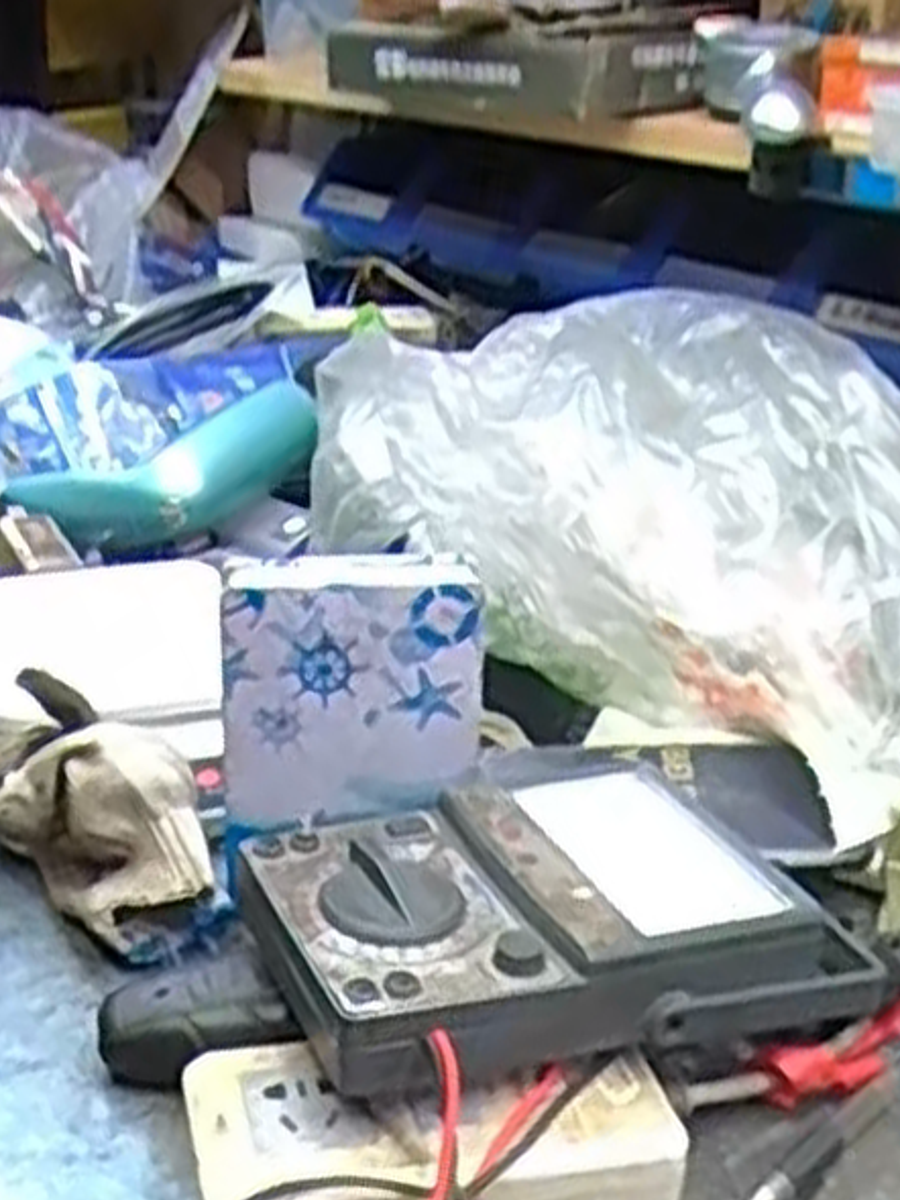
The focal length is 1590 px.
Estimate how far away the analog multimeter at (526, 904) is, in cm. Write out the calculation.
Edges: (278, 991), (823, 908)
Real span ~ 18.7 cm
Span in the image = sqrt((823 - 278)**2 + (991 - 908)**2) = 551 px
Distance from the camera = focal length * real span / span in the image = 1590 * 18.7 / 551 = 54.0 cm
